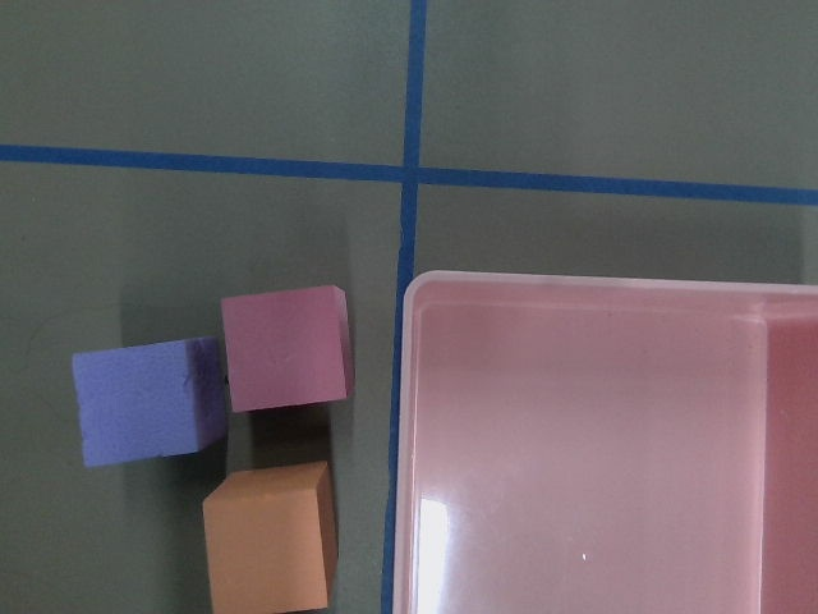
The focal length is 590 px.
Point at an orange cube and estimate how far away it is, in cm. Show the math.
Location: (269, 517)
Edges: (207, 546), (335, 534)
Apparent size = sqrt((335 - 207)^2 + (546 - 534)^2) = 129 px
Real size ≈ 7.0 cm
Distance = focal length * real size / apparent size = 590 * 7.0 / 129 = 32.0 cm
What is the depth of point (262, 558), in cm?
30.8
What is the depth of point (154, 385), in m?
0.31
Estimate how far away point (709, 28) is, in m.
0.40
